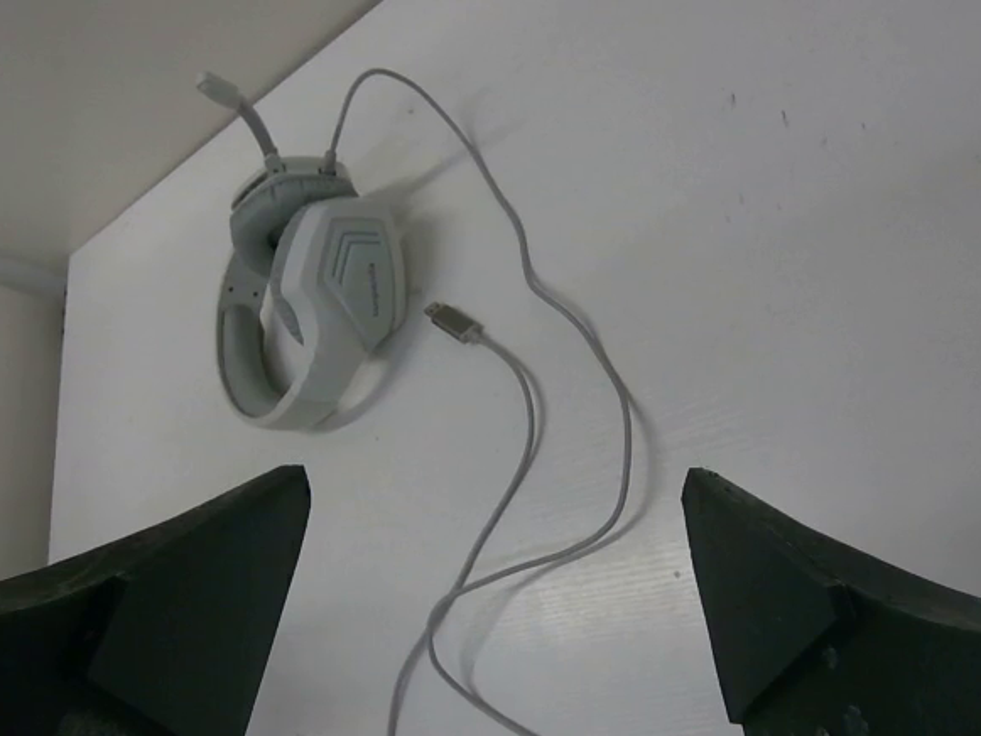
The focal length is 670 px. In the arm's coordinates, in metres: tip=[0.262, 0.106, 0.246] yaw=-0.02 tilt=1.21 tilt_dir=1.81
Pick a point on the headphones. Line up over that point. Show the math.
Headphones: at (318, 243)
Going straight down, the gripper lands at: (762, 536)
Gap right in the image ≈ -0.247 m
Gap up in the image ≈ 0.192 m
Image right, in the arm's axes = (cos(yaw), sin(yaw)) = (cos(-0.02), sin(-0.02)) = (1.000, -0.020)
Image up, in the arm's axes = (-sin(yaw), cos(yaw)) = (0.020, 1.000)
Move = gap right × image right + gap up × image up = -0.247 × (1.000, -0.020) + 0.192 × (0.020, 1.000) = (-0.243, 0.197) m
New position = tip + move = (0.262, 0.106) + (-0.243, 0.197) = (0.019, 0.303) m
Distance to move = √((-0.243)² + 0.197²) = 0.313 m
Lined up to begin with (within 0.02 m)? 0.313 ≥ 0.02, so no
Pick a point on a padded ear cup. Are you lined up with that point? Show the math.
Padded ear cup: at (264, 211)
Going straight down, the gripper lands at: (762, 536)
Gap right in the image ≈ -0.307 m
Gap up in the image ≈ 0.234 m
Image right, in the arm's axes = (cos(yaw), sin(yaw)) = (cos(-0.02), sin(-0.02)) = (1.000, -0.020)
Image up, in the arm's axes = (-sin(yaw), cos(yaw)) = (0.020, 1.000)
Move = gap right × image right + gap up × image up = -0.307 × (1.000, -0.020) + 0.234 × (0.020, 1.000) = (-0.302, 0.240) m
New position = tip + move = (0.262, 0.106) + (-0.302, 0.240) = (-0.040, 0.346) m
Distance to move = √((-0.302)² + 0.240²) = 0.386 m
Lined up (within 0.02 m)? 0.386 ≥ 0.02, so no
